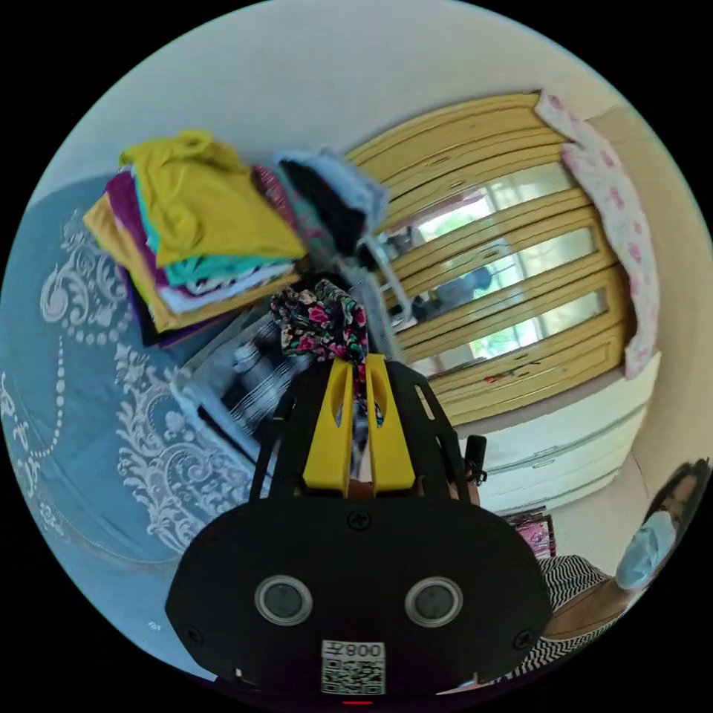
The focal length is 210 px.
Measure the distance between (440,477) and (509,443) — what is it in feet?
5.471

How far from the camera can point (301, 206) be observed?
1.581 ft

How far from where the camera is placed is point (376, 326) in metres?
0.581

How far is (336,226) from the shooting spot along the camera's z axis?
0.518 m

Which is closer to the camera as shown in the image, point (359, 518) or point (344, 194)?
point (359, 518)

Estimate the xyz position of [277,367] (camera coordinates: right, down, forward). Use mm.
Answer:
(-111, 3, 269)

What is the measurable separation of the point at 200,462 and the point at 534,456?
2037mm

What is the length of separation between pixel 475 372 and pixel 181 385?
1.296 meters

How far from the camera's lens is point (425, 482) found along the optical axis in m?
0.061

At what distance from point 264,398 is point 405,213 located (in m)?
0.944

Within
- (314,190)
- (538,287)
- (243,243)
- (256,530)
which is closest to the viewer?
(256,530)

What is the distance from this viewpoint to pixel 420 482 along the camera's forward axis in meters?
0.062

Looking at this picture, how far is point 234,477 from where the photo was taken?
0.308 meters

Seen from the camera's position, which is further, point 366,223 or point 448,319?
point 448,319

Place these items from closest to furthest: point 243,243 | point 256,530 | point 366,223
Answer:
point 256,530 → point 243,243 → point 366,223

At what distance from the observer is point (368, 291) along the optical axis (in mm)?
552

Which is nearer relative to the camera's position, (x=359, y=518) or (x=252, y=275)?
(x=359, y=518)

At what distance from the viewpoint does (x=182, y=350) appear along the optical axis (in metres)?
0.294

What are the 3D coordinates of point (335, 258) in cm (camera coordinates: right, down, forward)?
(-9.5, -41.0, 74.2)

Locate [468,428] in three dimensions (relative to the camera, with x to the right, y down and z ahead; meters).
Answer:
(0.776, 0.460, 1.340)

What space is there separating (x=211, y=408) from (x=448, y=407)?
53.22 inches

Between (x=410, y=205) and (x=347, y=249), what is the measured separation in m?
0.404

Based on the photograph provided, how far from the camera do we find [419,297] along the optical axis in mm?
1039
